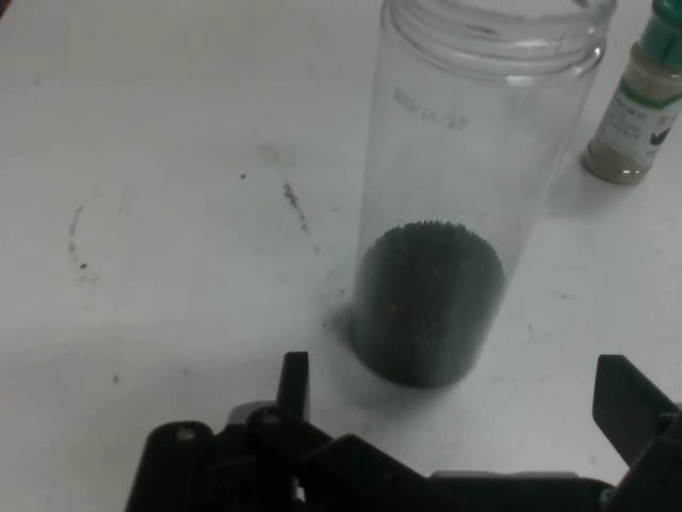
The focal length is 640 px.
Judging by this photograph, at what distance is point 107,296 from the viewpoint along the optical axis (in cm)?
31.6

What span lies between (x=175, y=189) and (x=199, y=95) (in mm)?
89

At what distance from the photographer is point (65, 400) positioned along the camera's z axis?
0.279 metres

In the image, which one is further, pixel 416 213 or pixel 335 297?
pixel 335 297

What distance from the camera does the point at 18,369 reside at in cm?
28.8

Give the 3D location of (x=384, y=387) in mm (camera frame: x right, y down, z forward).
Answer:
(19, 59, 290)

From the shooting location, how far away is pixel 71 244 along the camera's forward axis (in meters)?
0.336

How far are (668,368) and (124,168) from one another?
306 millimetres

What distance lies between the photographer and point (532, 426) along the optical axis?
28.2cm

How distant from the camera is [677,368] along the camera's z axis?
0.999 feet

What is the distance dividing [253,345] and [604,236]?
7.97 inches

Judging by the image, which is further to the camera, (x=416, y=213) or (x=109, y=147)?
(x=109, y=147)

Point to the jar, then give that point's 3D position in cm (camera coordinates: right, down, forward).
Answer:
(448,212), at (3.4, -1.4, 20.7)

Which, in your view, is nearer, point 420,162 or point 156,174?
point 420,162

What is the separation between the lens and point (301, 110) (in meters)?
0.421

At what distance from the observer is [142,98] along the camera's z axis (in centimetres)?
42.0

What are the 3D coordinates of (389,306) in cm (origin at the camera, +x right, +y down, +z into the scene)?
(1.9, 2.0, 25.7)

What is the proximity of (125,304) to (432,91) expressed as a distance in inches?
7.89
